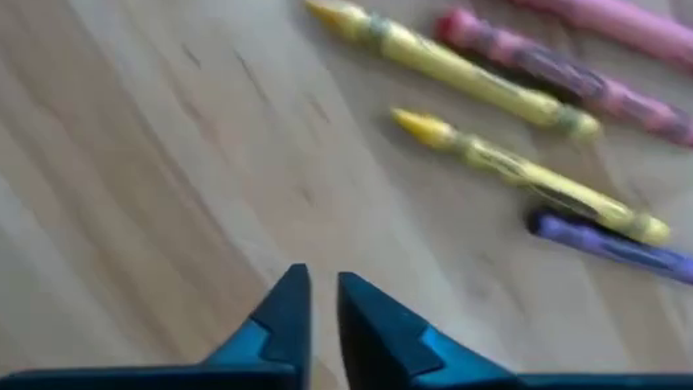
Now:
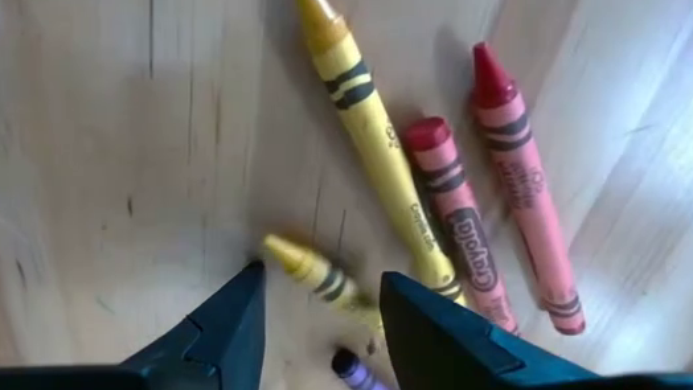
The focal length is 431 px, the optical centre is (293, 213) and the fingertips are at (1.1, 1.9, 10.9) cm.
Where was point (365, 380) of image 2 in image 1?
[563, 227]
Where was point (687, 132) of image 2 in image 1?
out of view
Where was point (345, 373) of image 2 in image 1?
[541, 229]
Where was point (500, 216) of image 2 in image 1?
[566, 32]
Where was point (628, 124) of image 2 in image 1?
out of view
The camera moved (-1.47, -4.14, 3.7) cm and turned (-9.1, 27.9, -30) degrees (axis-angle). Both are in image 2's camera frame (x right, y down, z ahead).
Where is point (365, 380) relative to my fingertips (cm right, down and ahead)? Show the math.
Match in image 1: (563, 227)
Lens distortion: small
Corrected for the turn = (563, 227) rotated by (9.1, -27.9, 30) degrees = (312, 227)
Disparity in y = 227 − 380 = -153 px
Pixels from centre = 227 − 213 = 14 px
Depth = (focal length × move down − pixels from centre × move ahead) ÷ disparity = (431 × (-4.14) − 14 × 3.7) ÷ (-153) = (-1784.34 − 51.8) ÷ (-153) = -1836.14 ÷ (-153) = 12.0 cm
Right of the camera = (x − centre x) × depth ÷ focal length = (365 − 293) × 12.0 ÷ 431 = 2.0 cm
Down from the camera = (y − centre y) × depth ÷ focal length = (380 − 213) × 12.0 ÷ 431 = 4.6 cm
From the fingertips = (right, down, depth) − fingertips = (2.0, 4.6, 12.0) − (1.1, 1.9, 10.9) = (0.9, 2.7, 1.1) cm
Between the fingers? no
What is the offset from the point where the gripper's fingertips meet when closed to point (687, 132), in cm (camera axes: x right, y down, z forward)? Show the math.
Match in image 1: out of view, so can't triangulate
Depth ≈ 9.5 cm
Right of the camera = (x − centre x) × depth ÷ focal length = (687 − 293) × 9.5 ÷ 431 = 8.7 cm
Down from the camera = (y − centre y) × depth ÷ focal length = (132 − 213) × 9.5 ÷ 431 = -1.8 cm
From the fingertips = (right, down, depth) − fingertips = (8.7, -1.8, 9.5) − (1.1, 1.9, 10.9) = (7.6, -3.7, -1.4) cm
Between the fingers? no
